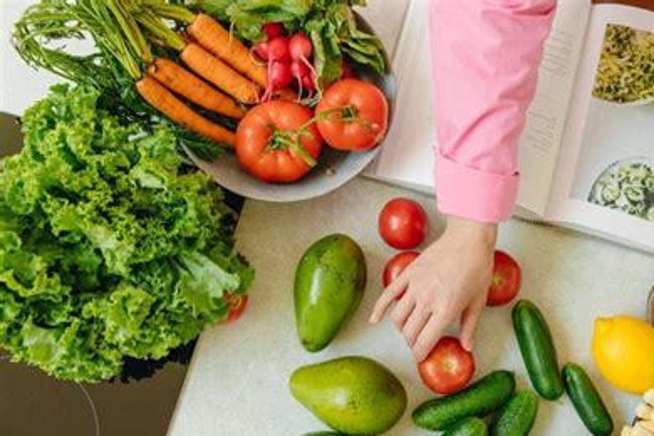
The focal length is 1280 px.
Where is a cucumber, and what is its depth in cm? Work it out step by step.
Position in the image: (465, 403)
Opposite edges: (415, 423), (515, 383)
Span in the image = √((515 − 415)² + (423 − 383)²) = 108 px
Real span ≈ 11.0 cm
Distance = focal length × real span / span in the image = 1280 × 11.0 / 108 = 130.4 cm
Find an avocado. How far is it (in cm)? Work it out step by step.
Position in the image: (351, 394)
Opposite edges: (290, 379), (404, 408)
Span in the image = √((404 − 290)² + (408 − 379)²) = 118 px
Real span ≈ 11.7 cm
Distance = focal length × real span / span in the image = 1280 × 11.7 / 118 = 126.9 cm
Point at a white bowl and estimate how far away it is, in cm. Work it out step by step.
Position in the image: (319, 175)
Opposite edges: (240, 195), (393, 103)
Span in the image = √((393 − 240)² + (195 − 103)²) = 179 px
Real span ≈ 18.6 cm
Distance = focal length × real span / span in the image = 1280 × 18.6 / 179 = 133.0 cm
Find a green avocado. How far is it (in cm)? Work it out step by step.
Position in the image: (327, 289)
Opposite edges: (309, 351), (344, 235)
Span in the image = √((344 − 309)² + (351 − 235)²) = 121 px
Real span ≈ 12.3 cm
Distance = focal length × real span / span in the image = 1280 × 12.3 / 121 = 130.1 cm
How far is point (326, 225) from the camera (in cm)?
139.4
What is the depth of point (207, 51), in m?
1.33
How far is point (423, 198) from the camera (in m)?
1.41
